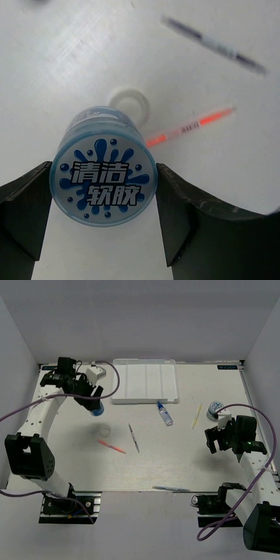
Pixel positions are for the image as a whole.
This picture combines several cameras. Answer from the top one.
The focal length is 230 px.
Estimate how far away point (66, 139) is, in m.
0.13
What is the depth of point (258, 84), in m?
0.30
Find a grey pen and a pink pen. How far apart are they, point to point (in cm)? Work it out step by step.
Grey pen: at (213, 46), depth ≈ 28.3 cm
Pink pen: at (190, 126), depth ≈ 30.7 cm
Offset across the image ≈ 10.0 cm
Depth offset = 30.7 - 28.3 = 2.4 cm
Distance = √(offset across the image² + depth offset²) = √(10.0² + 2.4²) = 10.3 cm
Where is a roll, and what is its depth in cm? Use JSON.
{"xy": [103, 189], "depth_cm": 13.2}
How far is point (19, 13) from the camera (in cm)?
26.4
